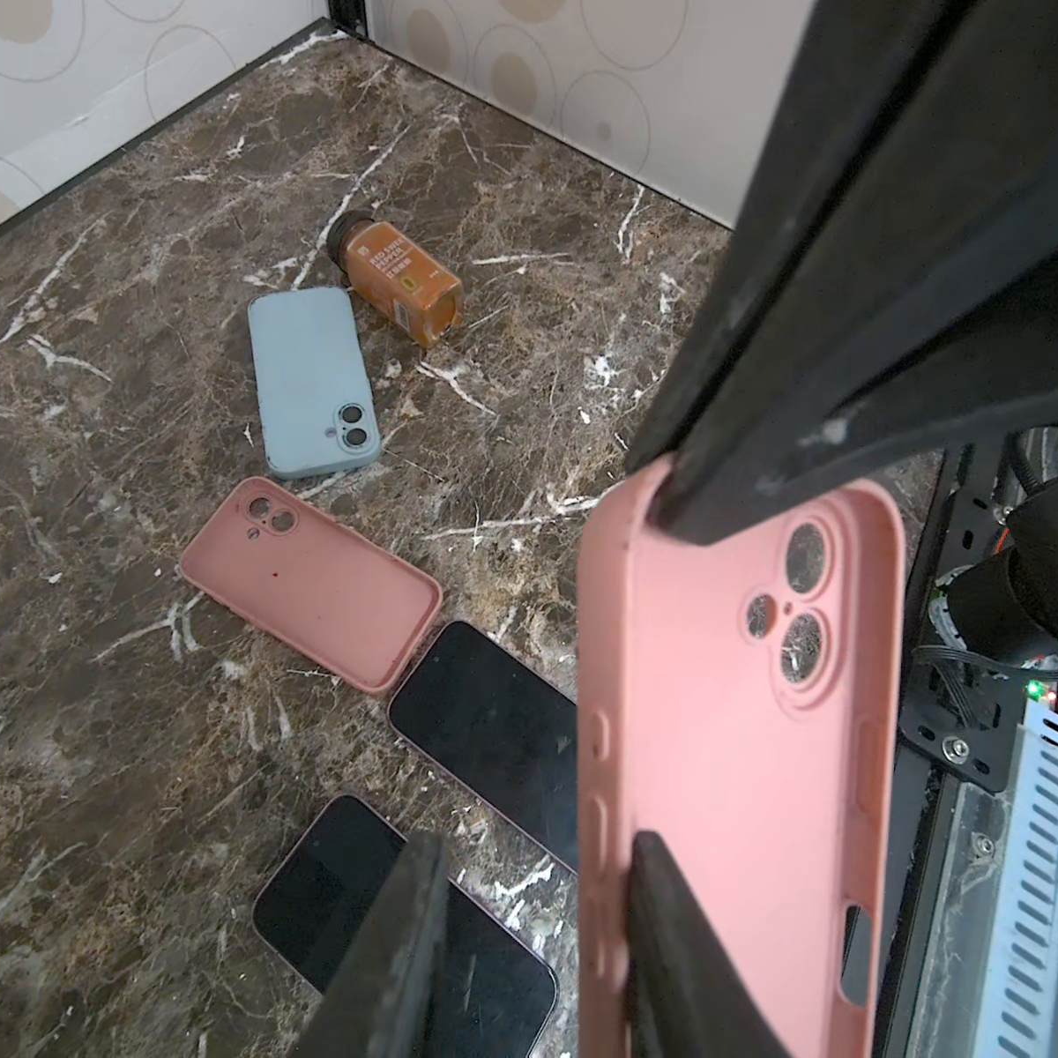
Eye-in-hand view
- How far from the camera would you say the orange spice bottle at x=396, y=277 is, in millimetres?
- 424 mm.
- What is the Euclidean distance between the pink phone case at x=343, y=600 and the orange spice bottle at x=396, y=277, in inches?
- 8.6 in.
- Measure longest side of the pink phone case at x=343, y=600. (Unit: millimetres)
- 149 mm.
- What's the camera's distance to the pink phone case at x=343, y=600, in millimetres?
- 363 mm.
